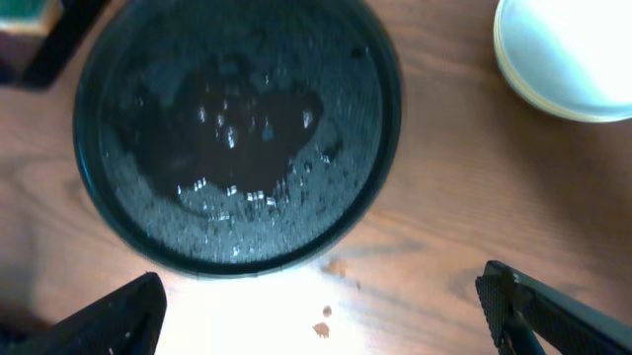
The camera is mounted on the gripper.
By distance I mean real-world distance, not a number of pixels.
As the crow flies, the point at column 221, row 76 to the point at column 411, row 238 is 27.4 cm.
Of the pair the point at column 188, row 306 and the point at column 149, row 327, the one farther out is the point at column 188, row 306.
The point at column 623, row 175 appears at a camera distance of 31.8 cm.
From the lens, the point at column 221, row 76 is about 36.5 cm away.
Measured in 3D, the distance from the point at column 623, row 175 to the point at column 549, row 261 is 11.4 cm.
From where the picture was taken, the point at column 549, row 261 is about 31.7 cm away.
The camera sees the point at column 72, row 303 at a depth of 36.0 cm.
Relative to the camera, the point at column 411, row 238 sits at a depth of 33.2 cm.
